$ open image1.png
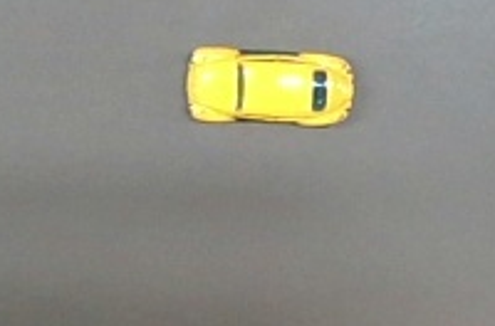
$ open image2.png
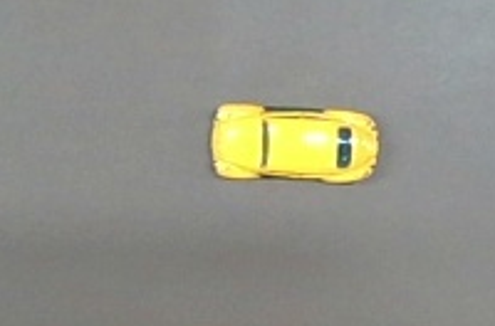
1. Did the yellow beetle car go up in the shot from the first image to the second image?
no
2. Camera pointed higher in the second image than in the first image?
yes
